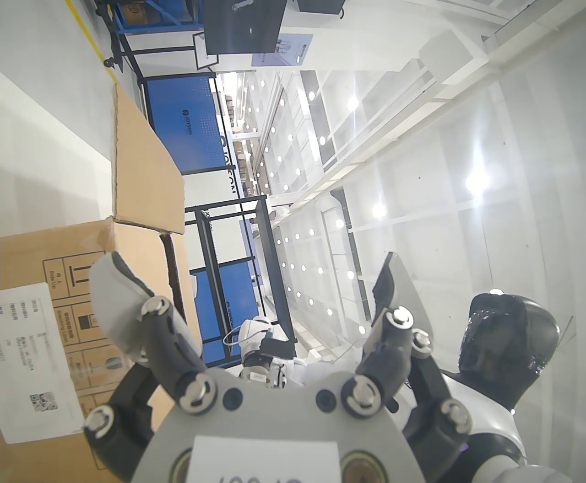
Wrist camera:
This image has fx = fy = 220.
- Would you say the spot at [426, 42] or the spot at [194, 11] is farther from the camera?
- The spot at [426, 42].
- Would you say the spot at [331, 464] or the spot at [399, 361] is farther from the camera?
- The spot at [399, 361].
- Would you say the spot at [191, 163] or the spot at [491, 276] is farther from the camera?
- The spot at [491, 276].
- So is the spot at [272, 432] further from the camera than 12 cm, would you say?
- No.
